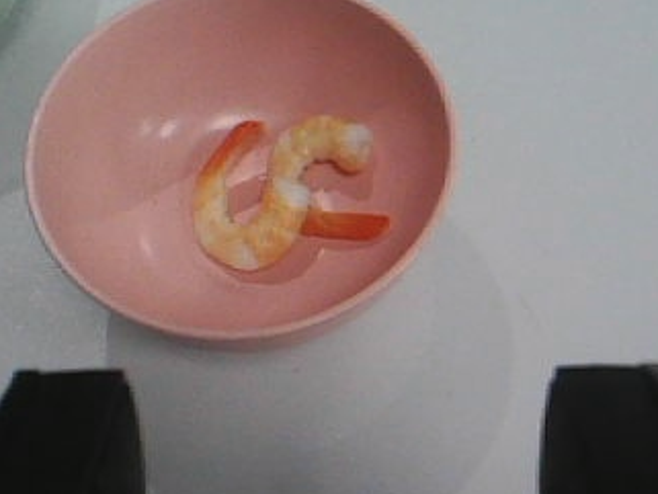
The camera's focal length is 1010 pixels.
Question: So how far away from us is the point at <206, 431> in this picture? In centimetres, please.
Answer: approx. 33.5 cm

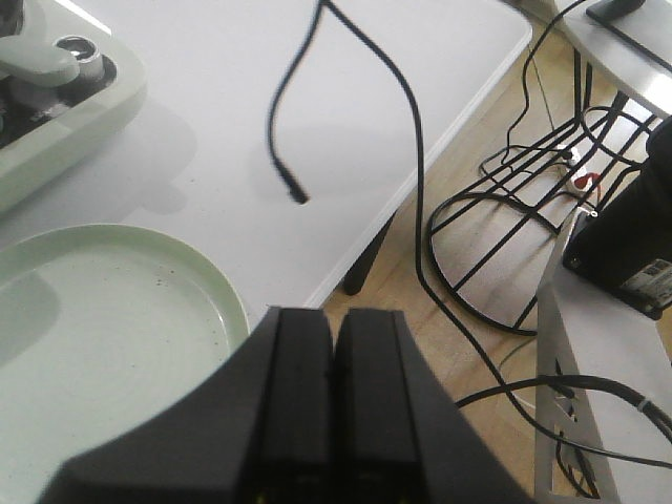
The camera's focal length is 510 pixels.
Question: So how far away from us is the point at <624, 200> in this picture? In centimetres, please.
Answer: approx. 41.6 cm

